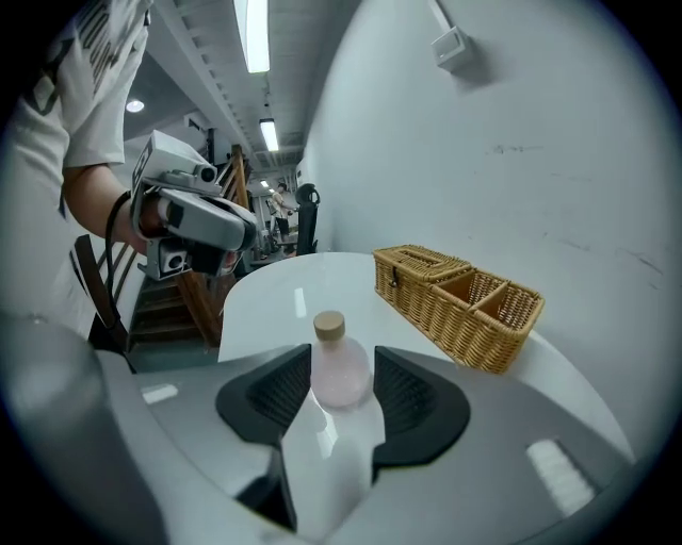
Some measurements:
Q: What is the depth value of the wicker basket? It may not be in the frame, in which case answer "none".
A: 19.7 centimeters
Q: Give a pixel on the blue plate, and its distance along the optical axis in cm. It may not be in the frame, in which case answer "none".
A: none
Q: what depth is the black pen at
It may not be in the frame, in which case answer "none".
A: none
